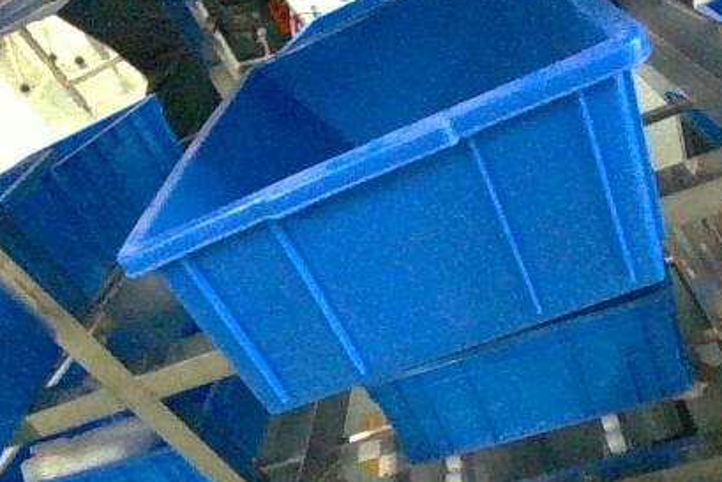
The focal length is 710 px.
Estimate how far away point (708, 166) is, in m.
0.595
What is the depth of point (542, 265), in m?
0.461
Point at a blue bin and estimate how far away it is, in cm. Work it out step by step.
Location: (419, 188)
Edges: (131, 274), (634, 96)
Size in the image = sqrt((634 - 131)**2 + (274 - 96)**2) = 534 px
Real size ~ 33.2 cm
Depth = focal length * real size / size in the image = 710 * 33.2 / 534 = 44.1 cm
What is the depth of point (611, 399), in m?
0.943
